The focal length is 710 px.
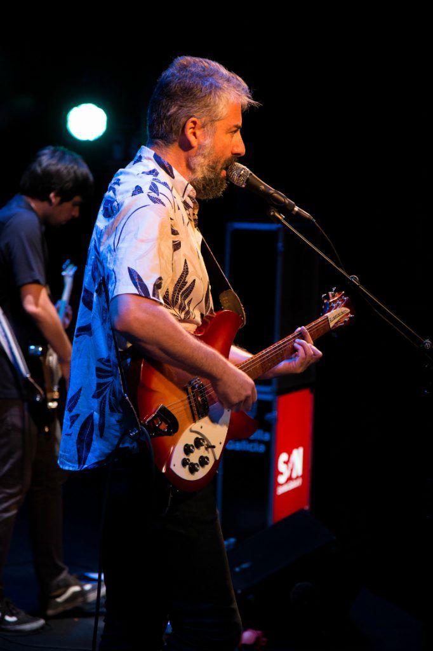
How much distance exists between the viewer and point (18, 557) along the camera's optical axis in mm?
4246

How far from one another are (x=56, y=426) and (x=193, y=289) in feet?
5.85

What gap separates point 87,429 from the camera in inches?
74.1

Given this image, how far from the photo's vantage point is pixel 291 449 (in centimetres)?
449

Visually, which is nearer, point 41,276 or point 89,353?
point 89,353

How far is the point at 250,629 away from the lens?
3.21 m

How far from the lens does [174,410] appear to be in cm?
183

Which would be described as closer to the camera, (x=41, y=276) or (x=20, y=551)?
(x=41, y=276)

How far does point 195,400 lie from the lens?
1.89m

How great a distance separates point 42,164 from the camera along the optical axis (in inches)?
137

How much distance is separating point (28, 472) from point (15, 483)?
0.25 feet

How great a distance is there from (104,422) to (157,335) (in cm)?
31

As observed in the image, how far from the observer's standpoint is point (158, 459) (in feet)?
5.84

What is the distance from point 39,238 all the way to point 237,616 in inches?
79.0

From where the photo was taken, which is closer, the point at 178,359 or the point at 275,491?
the point at 178,359

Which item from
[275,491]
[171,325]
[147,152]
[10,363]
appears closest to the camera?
[171,325]

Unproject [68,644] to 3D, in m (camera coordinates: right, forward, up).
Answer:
(-0.64, 3.11, -1.39)

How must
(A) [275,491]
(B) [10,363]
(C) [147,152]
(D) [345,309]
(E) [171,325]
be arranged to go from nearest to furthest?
(E) [171,325] → (C) [147,152] → (D) [345,309] → (B) [10,363] → (A) [275,491]

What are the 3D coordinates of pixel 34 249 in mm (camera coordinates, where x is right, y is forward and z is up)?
(-819, 3203, 342)

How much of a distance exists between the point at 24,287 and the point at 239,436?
1.49m

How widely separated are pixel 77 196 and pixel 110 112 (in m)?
1.69

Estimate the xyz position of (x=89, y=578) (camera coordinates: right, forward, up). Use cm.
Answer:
(-70, 393, -140)

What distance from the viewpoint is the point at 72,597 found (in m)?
3.47
